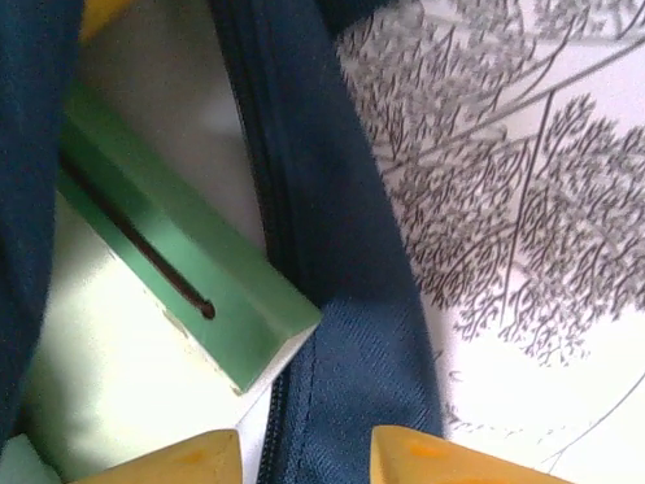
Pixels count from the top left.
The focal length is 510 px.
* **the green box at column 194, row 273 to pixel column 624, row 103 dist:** 9.4 cm
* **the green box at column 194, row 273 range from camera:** 10.6 cm
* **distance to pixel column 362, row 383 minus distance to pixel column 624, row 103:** 2.4 cm
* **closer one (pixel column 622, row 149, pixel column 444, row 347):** pixel column 622, row 149
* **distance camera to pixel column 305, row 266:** 12.6 cm
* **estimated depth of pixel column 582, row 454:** 11.6 cm
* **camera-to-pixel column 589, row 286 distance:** 11.0 cm
